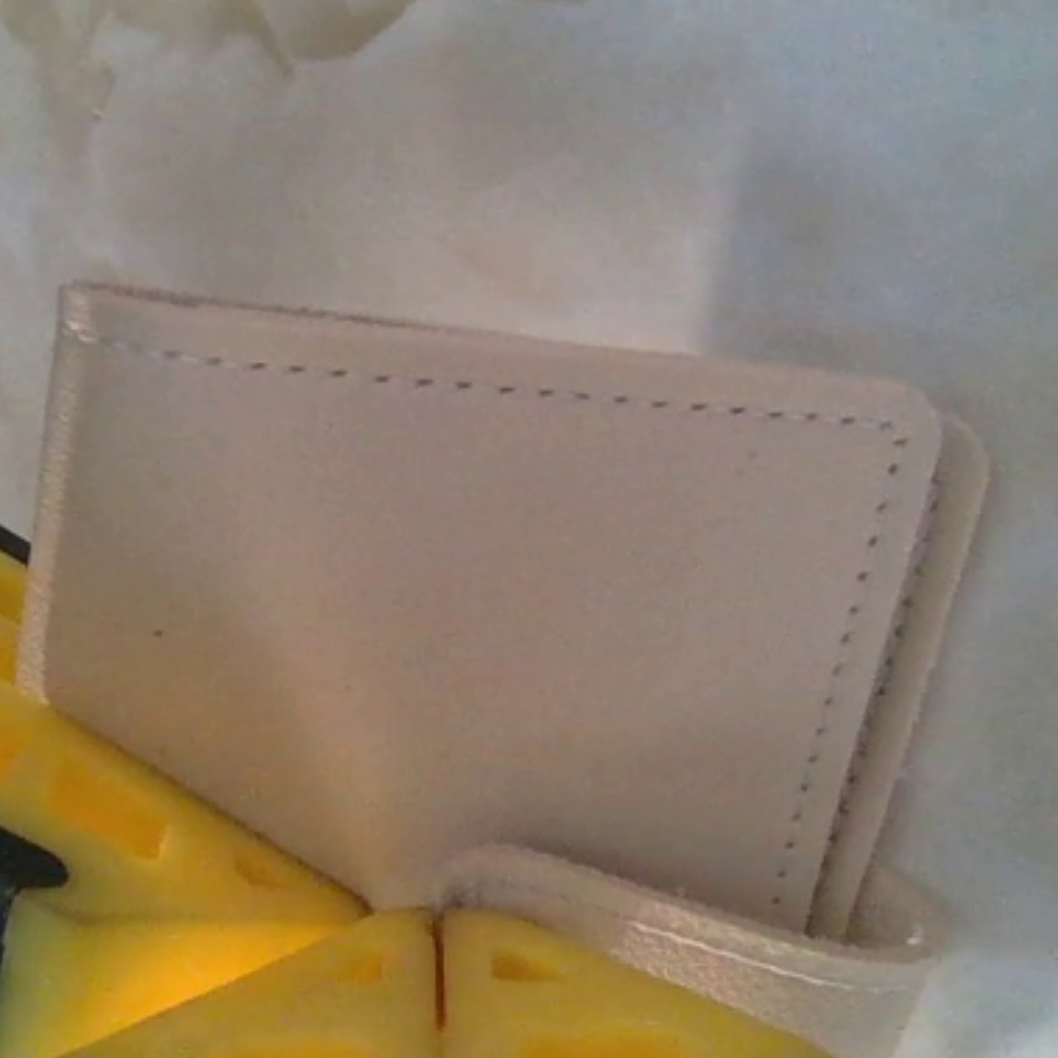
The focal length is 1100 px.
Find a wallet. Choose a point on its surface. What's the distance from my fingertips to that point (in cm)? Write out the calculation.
Where the fingertips would meet: pixel (432, 968), depth ≈ 9.3 cm
Wallet: pixel (551, 632), depth ≈ 9.0 cm
Ahead = object depth − fingertip depth = 9.0 − 9.3 = -0.3 cm
Right of the fingertips ≈ 1.0 cm
Down from the fingertips ≈ -2.9 cm
Distance = √(ahead² + right² + down²) = √((-0.3)² + 1.0² + (-2.9)²) = 3.1 cm
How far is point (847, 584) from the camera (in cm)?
8.9
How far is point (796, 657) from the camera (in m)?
0.092
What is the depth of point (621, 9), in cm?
9.9
